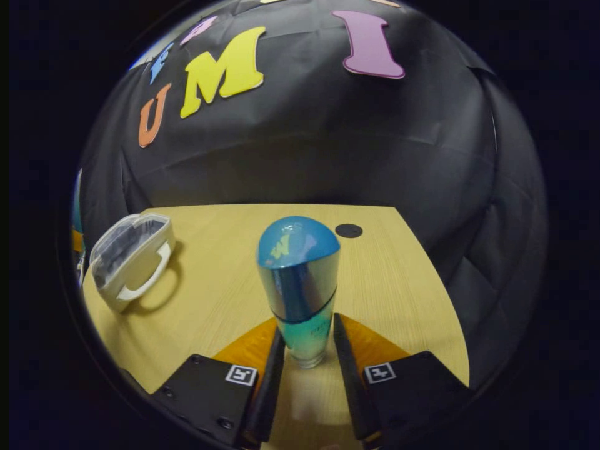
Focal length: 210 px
Looking at this photo, what's the depth of the spot at x=303, y=114 (inches)? A rough figure will do.

20 inches

Out of the spot at x=383, y=315 and the spot at x=145, y=232, which one is the farther away?

the spot at x=145, y=232

Estimate the distance that separates the spot at x=383, y=315 and the spot at x=319, y=140. I need it in inches. A rough figure will do.

20 inches

What's the z-distance of the spot at x=419, y=315 from the camera (inches)? A rough figure will do.

8 inches

What's the distance from my viewpoint to the spot at x=443, y=314 (inches)? A rough figure will do.

8 inches

